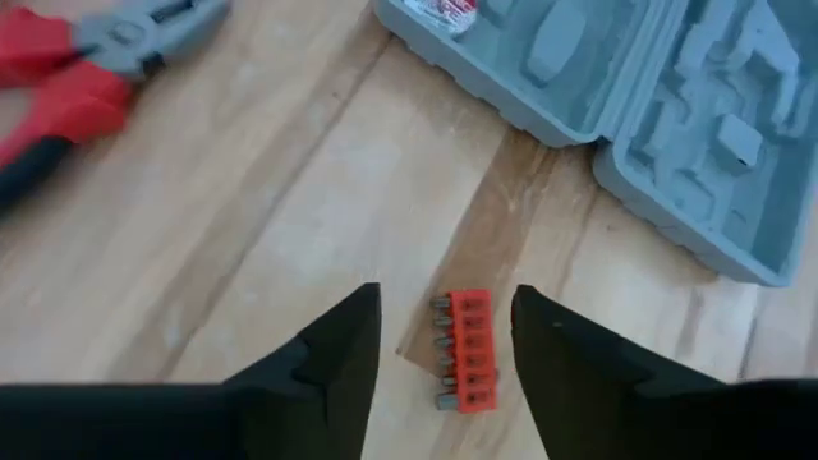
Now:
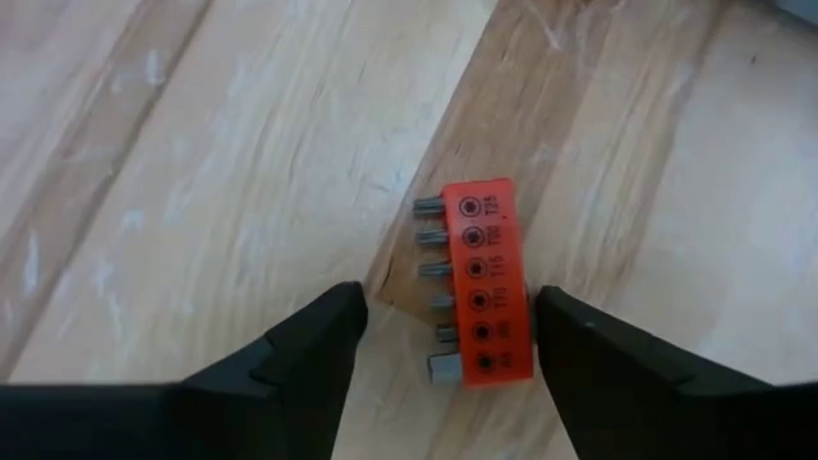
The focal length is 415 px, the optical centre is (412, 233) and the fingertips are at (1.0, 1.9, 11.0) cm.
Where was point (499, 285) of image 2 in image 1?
[481, 352]
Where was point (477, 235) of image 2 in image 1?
[470, 322]
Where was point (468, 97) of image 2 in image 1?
[464, 236]
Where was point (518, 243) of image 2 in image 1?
[491, 329]
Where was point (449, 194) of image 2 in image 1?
[454, 296]
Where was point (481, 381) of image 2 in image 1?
[468, 410]
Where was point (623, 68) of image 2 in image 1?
[546, 225]
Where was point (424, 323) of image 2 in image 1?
[434, 375]
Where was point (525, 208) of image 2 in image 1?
[493, 307]
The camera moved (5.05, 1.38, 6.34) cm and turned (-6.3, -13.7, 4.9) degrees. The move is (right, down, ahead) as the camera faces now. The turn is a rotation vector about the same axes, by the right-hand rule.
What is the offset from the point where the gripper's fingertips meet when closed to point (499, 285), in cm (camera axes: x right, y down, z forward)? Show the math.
Same point in image 1: (481, 352)
Lens distortion: small
Without the rotation = (481, 352) rotated by (6.3, 13.7, -4.9) degrees = (595, 300)
Disparity in x = 595 - 499 = 96 px
Pixels from centre = 595 - 412 = 183 px
Depth = (focal length * move right - pixels from centre * move ahead) / disparity = (415 * 5.05 - 183 * 6.34) / 96 = (2095.75 - 1160.22) / 96 = 935.53 / 96 = 9.7 cm
Right of the camera = (x - centre x) * depth / focal length = (499 - 412) * 9.7 / 415 = 2.0 cm
Down from the camera = (y - centre y) * depth / focal length = (285 - 233) * 9.7 / 415 = 1.2 cm
From the fingertips = (right, down, depth) - fingertips = (2.0, 1.2, 9.7) - (1.0, 1.9, 11.0) = (1.0, -0.7, -1.3) cm
If I closed now, would that point be between the fingertips? maybe
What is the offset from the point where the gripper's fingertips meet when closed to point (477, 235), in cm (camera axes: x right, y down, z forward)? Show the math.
Same point in image 1: (470, 322)
Lens distortion: small
Without the rotation = (470, 322) rotated by (6.3, 13.7, -4.9) degrees = (581, 269)
Disparity in x = 581 - 477 = 104 px
Pixels from centre = 581 - 412 = 169 px
Depth = (focal length * move right - pixels from centre * move ahead) / disparity = (415 * 5.05 - 169 * 6.34) / 104 = (2095.75 - 1071.46) / 104 = 1024.29 / 104 = 9.8 cm
Right of the camera = (x - centre x) * depth / focal length = (477 - 412) * 9.8 / 415 = 1.5 cm
Down from the camera = (y - centre y) * depth / focal length = (235 - 233) * 9.8 / 415 = 0.0 cm
From the fingertips = (right, down, depth) - fingertips = (1.5, 0.0, 9.8) - (1.0, 1.9, 11.0) = (0.5, -1.9, -1.2) cm
If I closed now, would that point be between the fingertips? no
